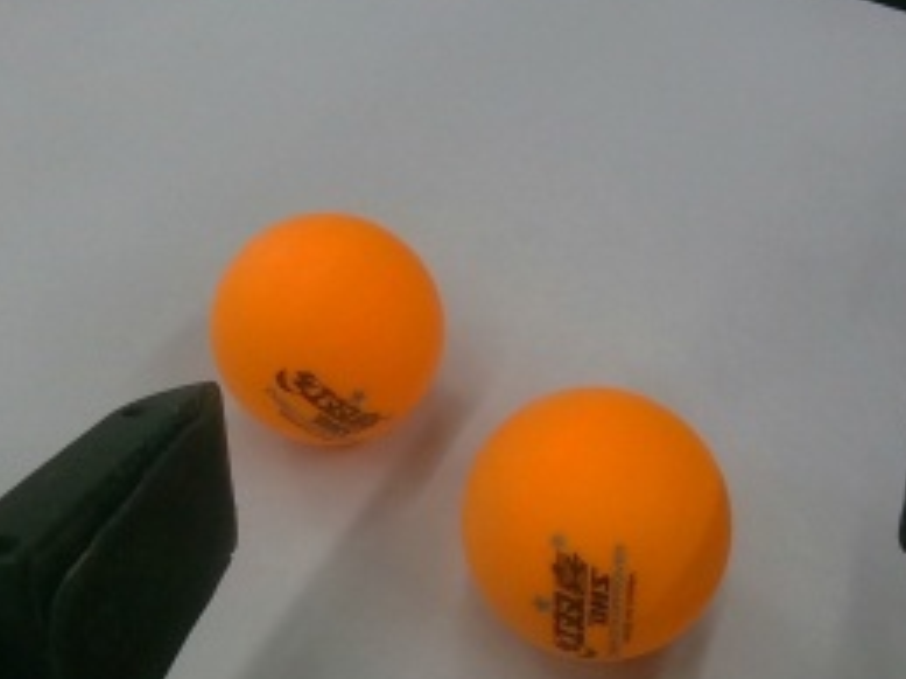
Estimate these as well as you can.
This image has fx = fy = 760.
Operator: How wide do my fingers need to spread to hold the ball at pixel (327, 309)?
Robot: 1.5 inches
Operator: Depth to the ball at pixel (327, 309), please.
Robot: 4.6 inches
